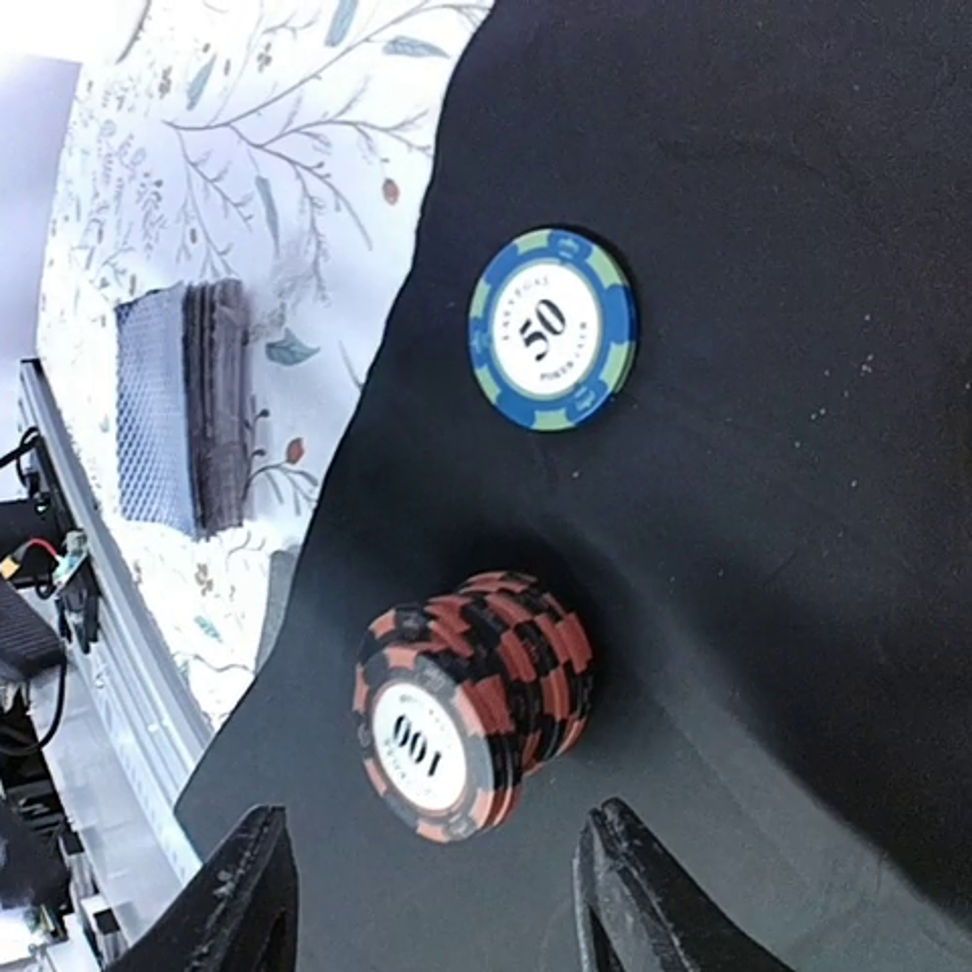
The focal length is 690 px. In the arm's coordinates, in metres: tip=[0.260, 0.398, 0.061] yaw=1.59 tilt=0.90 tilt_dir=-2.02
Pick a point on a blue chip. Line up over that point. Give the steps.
Blue chip: at (551, 312)
Going straight down, the gripper lands at: (622, 731)
Offset right in the picture ~ -0.015 m
Offset up in the picture ~ 0.081 m
Picture right, in the arm's axes = (cos(yaw), sin(yaw)) = (cos(1.59), sin(1.59)) = (-0.019, 1.000)
Picture up, in the arm's axes = (-sin(yaw), cos(yaw)) = (-1.000, -0.019)
Move = offset right * picture right + offset up * picture up = -0.015 * (-0.019, 1.000) + 0.081 * (-1.000, -0.019) = (-0.081, -0.017) m
Goal = tip + move = (0.260, 0.398) + (-0.081, -0.017) = (0.179, 0.381) m
Length of the move = sqrt((-0.081)**2 + (-0.017)**2) = 0.083 m
Lined up to begin with (within 0.02 m)? 0.083 >= 0.02, so no
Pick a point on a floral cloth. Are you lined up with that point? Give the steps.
Floral cloth: at (254, 146)
Going straight down, the gripper lands at: (622, 731)
Offset right in the picture ~ -0.142 m
Offset up in the picture ~ 0.161 m
Picture right, in the arm's axes = (cos(yaw), sin(yaw)) = (cos(1.59), sin(1.59)) = (-0.019, 1.000)
Picture up, in the arm's axes = (-sin(yaw), cos(yaw)) = (-1.000, -0.019)
Move = offset right * picture right + offset up * picture up = -0.142 * (-0.019, 1.000) + 0.161 * (-1.000, -0.019) = (-0.158, -0.145) m
Goal = tip + move = (0.260, 0.398) + (-0.158, -0.145) = (0.102, 0.253) m
Length of the move = sqrt((-0.158)**2 + (-0.145)**2) = 0.214 m
Lined up (within 0.02 m)? 0.214 >= 0.02, so no
